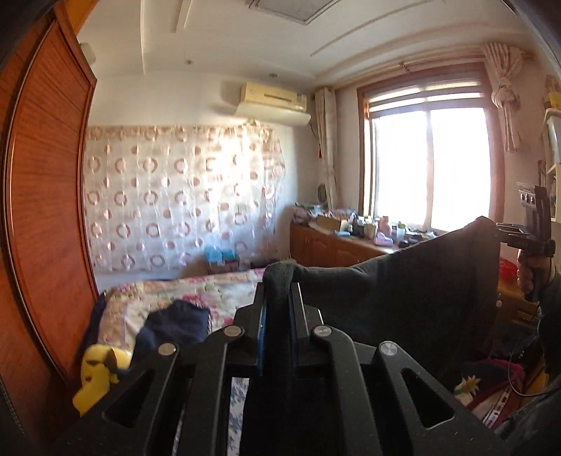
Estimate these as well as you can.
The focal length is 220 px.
Query: What distance is the floral bed at <168, 294> from the camera at? A rough figure will do. Write numbers in words.
Result: four feet
Query: Please report the distance between the lens and the surface at <167, 123>. A rough figure will do. Write numbers in words.
Result: six feet
Query: Find a navy garment and give the pixel.
Result: <175, 326>
Query: What depth would a depth sensor at the camera report for the surface at <312, 229>? A rough figure will do. Write numbers in words.
Result: seven feet
